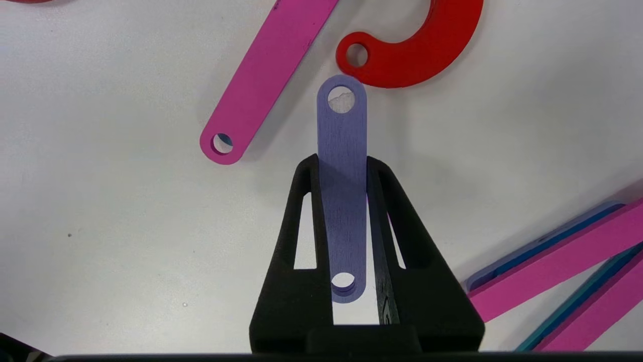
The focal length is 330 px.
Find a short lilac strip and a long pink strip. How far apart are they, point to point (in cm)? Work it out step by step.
Short lilac strip: pixel (341, 131), depth: about 11.6 cm
Long pink strip: pixel (265, 75), depth: about 13.2 cm
Gap in the image plane: about 3.9 cm
Depth gap = 13.2 - 11.6 = 1.6 cm
Total distance = sqrt(gap in the image plane^2 + depth gap^2) = sqrt(3.9^2 + 1.6^2) = 4.2 cm
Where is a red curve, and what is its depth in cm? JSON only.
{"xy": [417, 50], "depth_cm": 13.3}
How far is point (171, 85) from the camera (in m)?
0.144
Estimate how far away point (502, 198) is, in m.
0.164
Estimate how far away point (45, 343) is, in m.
0.190
